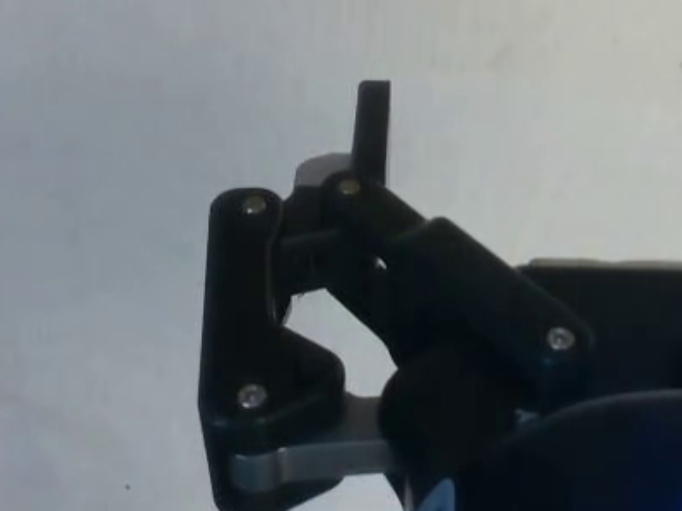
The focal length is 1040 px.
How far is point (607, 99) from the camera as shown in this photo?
480 millimetres

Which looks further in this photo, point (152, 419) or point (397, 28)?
point (152, 419)

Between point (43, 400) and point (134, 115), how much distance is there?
222mm

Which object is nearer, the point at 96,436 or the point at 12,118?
the point at 12,118

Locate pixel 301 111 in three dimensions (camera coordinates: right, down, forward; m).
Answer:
(-0.019, -0.068, 0.498)

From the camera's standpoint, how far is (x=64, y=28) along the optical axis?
0.481 m

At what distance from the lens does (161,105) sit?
19.79 inches

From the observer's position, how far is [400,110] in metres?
0.493

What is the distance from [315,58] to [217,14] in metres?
0.047

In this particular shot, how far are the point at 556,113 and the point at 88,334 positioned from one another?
0.294 metres

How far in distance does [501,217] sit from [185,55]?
175mm

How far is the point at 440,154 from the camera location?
1.664ft

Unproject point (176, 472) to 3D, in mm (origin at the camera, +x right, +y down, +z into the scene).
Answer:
(-105, 140, 680)

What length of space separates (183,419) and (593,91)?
325mm

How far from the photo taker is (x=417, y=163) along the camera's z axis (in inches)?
20.13

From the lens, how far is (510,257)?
21.43 inches

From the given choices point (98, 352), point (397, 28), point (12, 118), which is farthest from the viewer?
point (98, 352)

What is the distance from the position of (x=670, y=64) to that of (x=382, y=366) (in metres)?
0.242

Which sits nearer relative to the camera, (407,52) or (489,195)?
(407,52)

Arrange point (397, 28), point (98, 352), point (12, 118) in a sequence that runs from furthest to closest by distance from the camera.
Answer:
point (98, 352) → point (12, 118) → point (397, 28)

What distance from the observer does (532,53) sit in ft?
1.535

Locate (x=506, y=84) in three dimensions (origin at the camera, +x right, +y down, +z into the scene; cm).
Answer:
(7.7, -8.0, 47.9)

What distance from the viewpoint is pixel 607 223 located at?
0.526m
